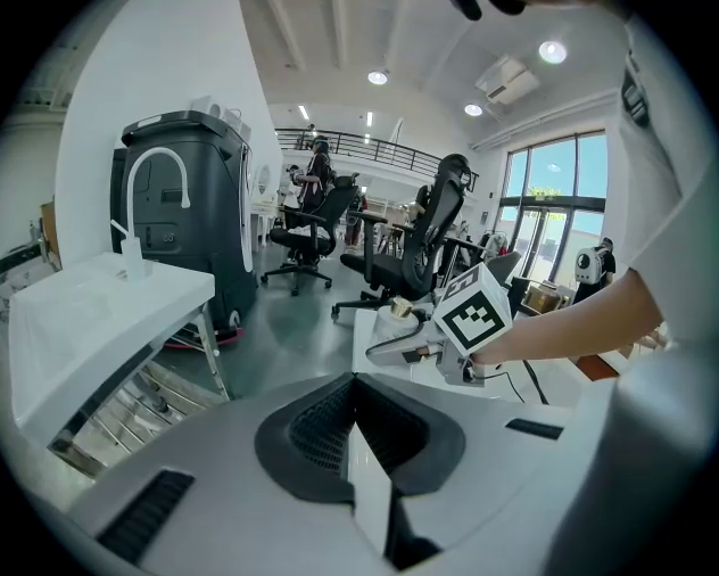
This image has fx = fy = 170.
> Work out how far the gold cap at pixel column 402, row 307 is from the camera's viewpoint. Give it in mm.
246 millimetres from the camera.
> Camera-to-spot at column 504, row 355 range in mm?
The camera is 186 millimetres from the spot at column 504, row 355.
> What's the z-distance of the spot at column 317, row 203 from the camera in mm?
It's 1596 millimetres away.
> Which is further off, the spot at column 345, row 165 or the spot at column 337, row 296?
That's the spot at column 345, row 165.
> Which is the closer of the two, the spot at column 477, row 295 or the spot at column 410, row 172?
The spot at column 477, row 295 is closest.
